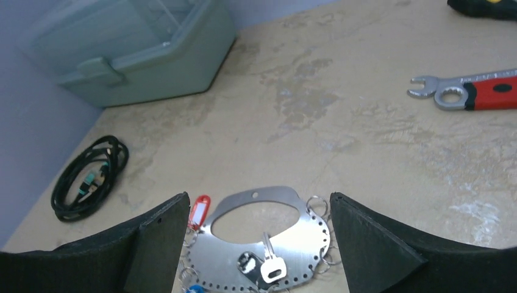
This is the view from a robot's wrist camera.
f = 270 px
Q: lateral offset of the red tag located at (x=202, y=204) from the end effector's fingertips. [cm] Roughly 8.0 cm to the left.
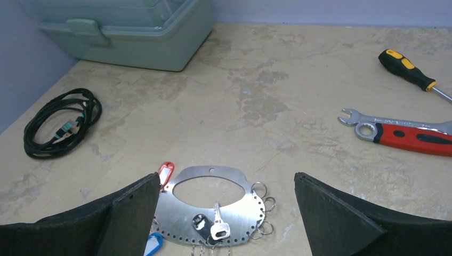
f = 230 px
Q: lateral offset of the blue-tagged key located at (x=154, y=242) from the end effector's fingertips. [cm] Roughly 10.1 cm to the left.
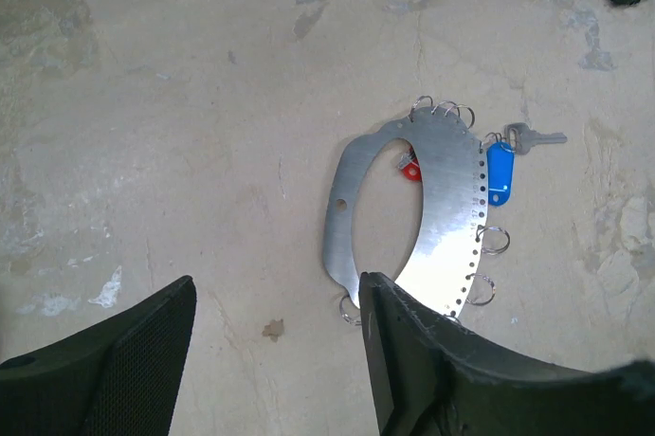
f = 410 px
Q: lateral offset of the small silver key located at (x=525, y=137) from the end effector's fingertips. [cm] Roughly 18.4 cm to the right.
